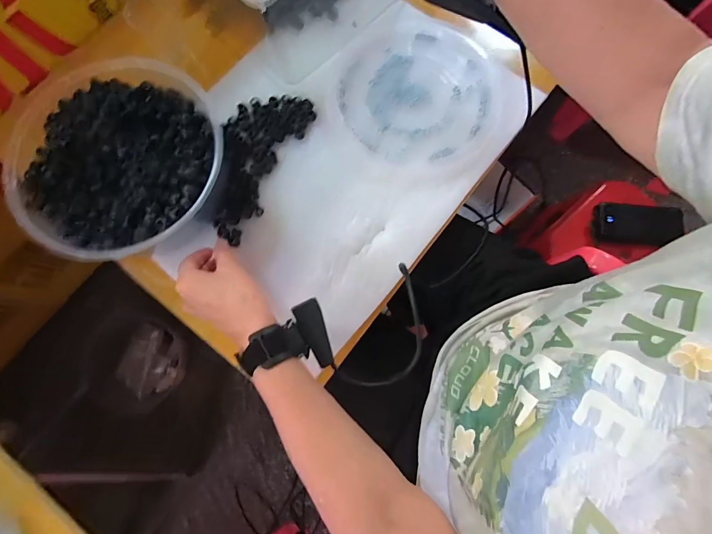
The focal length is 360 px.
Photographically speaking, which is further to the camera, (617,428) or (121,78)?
(121,78)

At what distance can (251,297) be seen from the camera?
1.247 feet

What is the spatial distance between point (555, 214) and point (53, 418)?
1544 mm

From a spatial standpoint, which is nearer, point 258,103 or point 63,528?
point 63,528

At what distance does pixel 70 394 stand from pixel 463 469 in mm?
1238

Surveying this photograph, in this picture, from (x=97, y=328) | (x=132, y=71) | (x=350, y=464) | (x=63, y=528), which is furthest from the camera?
(x=97, y=328)

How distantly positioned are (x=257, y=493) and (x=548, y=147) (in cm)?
126.8

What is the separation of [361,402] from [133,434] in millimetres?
1027

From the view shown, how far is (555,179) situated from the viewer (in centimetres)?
103.1

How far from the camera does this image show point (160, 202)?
1.333 ft

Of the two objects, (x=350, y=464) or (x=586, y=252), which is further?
(x=586, y=252)

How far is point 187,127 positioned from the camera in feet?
1.49

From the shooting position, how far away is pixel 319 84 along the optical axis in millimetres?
532

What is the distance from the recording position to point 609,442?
0.22m

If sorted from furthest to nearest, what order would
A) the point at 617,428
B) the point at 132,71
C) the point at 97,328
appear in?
the point at 97,328, the point at 132,71, the point at 617,428

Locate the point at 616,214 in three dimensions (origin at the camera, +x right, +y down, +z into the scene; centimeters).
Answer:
(51.4, -10.3, 70.4)

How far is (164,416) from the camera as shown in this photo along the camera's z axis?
3.949ft

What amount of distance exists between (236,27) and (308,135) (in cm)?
24.0

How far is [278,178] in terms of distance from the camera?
0.50 metres

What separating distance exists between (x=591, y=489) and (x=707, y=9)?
0.85 meters

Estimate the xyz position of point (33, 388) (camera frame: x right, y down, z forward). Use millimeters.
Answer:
(-942, 353, 1048)

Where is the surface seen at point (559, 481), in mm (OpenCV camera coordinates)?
(124, 131, 217)

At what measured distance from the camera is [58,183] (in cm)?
43.2
